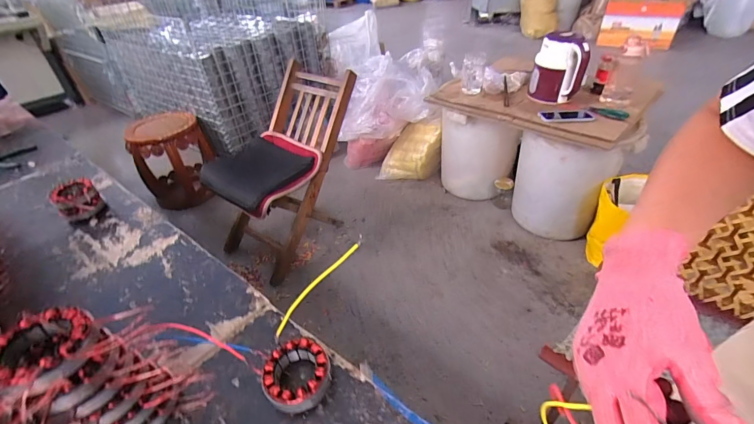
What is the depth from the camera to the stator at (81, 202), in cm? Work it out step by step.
Edge pixels: (62, 182), (86, 219)
Physical size parallel to the image plane ~ 10.4 cm
Size in the image = sqrt((86 - 62)**2 + (219 - 182)**2) = 44 px
Focal length ~ 360 px
Distance = focal length * physical size / size in the image = 360 * 10.4 / 44 = 85.1 cm
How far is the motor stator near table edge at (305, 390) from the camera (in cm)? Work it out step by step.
Edge pixels: (296, 337), (296, 413)
Physical size parallel to the image plane ~ 10.2 cm
Size in the image = 413 - 337 = 76 px
Distance = focal length * physical size / size in the image = 360 * 10.2 / 76 = 48.3 cm
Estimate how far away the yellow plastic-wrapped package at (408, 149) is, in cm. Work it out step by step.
Edge pixels: (381, 164), (439, 164)
Physical size parallel to the image plane ~ 30.1 cm
Size in the image = 439 - 381 = 58 px
Distance = focal length * physical size / size in the image = 360 * 30.1 / 58 = 186.8 cm
